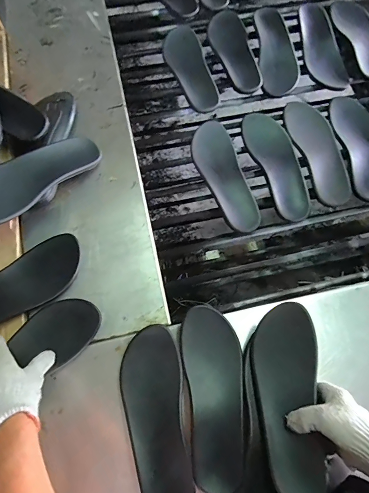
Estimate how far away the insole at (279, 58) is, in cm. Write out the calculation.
Edges: (269, 7), (283, 95)
Actual size ≈ 22.1 cm
Size in the image = sqrt((283 - 269)^2 + (95 - 7)^2) = 89 px
Focal length ≈ 320 px
Depth = focal length * actual size / size in the image = 320 * 22.1 / 89 = 79.5 cm
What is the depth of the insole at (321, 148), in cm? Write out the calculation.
Edges: (297, 101), (344, 204)
Actual size ≈ 24.6 cm
Size in the image = sqrt((344 - 297)^2 + (204 - 101)^2) = 113 px
Depth = focal length * actual size / size in the image = 320 * 24.6 / 113 = 69.7 cm
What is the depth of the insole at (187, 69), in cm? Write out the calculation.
Edges: (171, 30), (212, 111)
Actual size ≈ 21.7 cm
Size in the image = sqrt((212 - 171)^2 + (111 - 30)^2) = 91 px
Depth = focal length * actual size / size in the image = 320 * 21.7 / 91 = 76.3 cm
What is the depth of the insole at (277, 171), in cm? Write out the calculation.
Edges: (251, 114), (304, 219)
Actual size ≈ 24.6 cm
Size in the image = sqrt((304 - 251)^2 + (219 - 114)^2) = 118 px
Depth = focal length * actual size / size in the image = 320 * 24.6 / 118 = 66.7 cm
